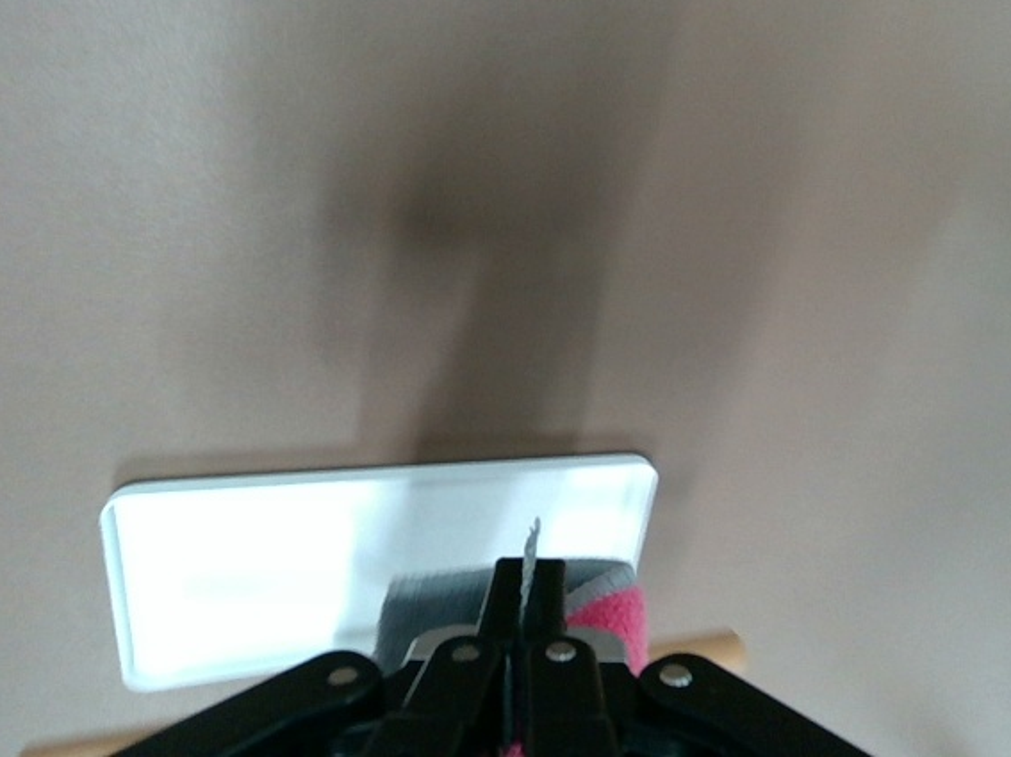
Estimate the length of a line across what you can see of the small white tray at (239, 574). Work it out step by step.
Real size ≈ 24.5 cm
Opposite edges: (112, 591), (648, 515)
Size in pixels = sqrt((648 - 112)^2 + (591 - 515)^2) = 541 px
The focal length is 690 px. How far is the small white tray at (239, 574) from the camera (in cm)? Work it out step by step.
Depth = focal length * real size / size in pixels = 690 * 24.5 / 541 = 31.2 cm
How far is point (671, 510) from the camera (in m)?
0.374
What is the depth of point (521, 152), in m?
0.264
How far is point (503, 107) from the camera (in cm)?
25.5
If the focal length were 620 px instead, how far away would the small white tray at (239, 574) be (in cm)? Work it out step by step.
Depth = focal length * real size / size in pixels = 620 * 24.5 / 541 = 28.1 cm
